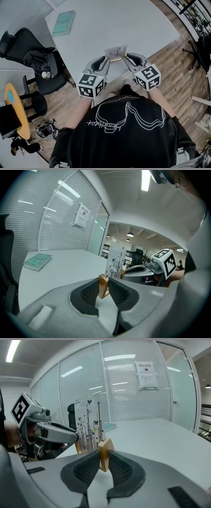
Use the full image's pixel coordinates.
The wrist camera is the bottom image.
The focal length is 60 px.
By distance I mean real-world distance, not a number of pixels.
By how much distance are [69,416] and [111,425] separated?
0.879 meters

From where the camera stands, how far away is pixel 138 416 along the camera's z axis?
0.945 meters

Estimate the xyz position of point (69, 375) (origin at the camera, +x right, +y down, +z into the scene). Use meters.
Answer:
(-0.763, -1.019, 0.999)

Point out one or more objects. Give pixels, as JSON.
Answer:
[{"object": "card", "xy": [88, 424]}]

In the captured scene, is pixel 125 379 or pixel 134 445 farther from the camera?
pixel 125 379

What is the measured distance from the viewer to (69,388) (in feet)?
3.550

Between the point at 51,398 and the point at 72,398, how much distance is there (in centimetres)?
75.1

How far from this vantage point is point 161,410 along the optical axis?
81.8cm

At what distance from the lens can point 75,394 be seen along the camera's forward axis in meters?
1.095

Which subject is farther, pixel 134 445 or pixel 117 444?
pixel 117 444

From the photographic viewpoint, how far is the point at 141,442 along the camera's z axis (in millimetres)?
393

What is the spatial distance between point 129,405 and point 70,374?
1.367m

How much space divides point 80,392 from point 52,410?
995 millimetres

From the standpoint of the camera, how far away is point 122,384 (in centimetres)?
87.0

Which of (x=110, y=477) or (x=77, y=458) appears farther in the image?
(x=110, y=477)

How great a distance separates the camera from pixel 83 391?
104.3cm

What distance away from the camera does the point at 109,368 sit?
83.4cm

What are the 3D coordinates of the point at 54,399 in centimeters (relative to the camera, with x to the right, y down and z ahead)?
(-126.9, -60.5, 123.7)
